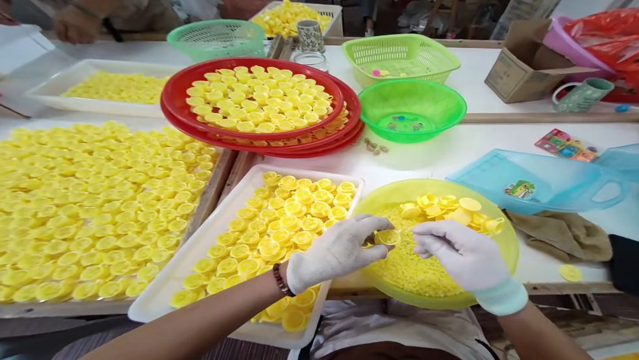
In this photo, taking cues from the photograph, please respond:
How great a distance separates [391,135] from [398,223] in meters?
0.31

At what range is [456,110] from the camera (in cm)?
50.7

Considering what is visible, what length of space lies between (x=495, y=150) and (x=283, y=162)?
57.6cm

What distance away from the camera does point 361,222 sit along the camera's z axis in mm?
264

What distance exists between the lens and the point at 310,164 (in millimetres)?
587

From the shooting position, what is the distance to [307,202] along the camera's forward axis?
46.6 centimetres

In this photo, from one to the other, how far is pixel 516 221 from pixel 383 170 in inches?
13.24

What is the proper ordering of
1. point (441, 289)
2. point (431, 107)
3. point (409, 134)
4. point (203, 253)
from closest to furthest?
point (441, 289)
point (203, 253)
point (409, 134)
point (431, 107)

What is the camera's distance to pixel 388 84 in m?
0.62

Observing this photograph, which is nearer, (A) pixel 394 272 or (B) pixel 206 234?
(A) pixel 394 272

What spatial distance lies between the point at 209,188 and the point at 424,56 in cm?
93.3

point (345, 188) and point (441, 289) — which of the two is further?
point (345, 188)

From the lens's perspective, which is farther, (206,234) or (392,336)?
(206,234)

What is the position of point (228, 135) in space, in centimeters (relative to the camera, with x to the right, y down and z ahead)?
(-17.1, -11.4, 49.9)

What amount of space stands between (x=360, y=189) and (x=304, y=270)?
0.822 ft

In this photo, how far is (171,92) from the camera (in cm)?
52.0

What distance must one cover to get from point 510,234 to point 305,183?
1.321 ft

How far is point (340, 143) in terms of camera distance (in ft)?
1.83

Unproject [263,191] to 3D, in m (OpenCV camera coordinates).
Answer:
(-0.115, 0.036, 0.515)

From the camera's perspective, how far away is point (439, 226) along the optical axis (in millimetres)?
217

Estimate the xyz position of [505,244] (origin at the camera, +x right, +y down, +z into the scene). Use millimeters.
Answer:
(299, 139, 279)

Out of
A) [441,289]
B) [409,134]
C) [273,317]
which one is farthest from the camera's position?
[409,134]

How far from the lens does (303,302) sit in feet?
0.99
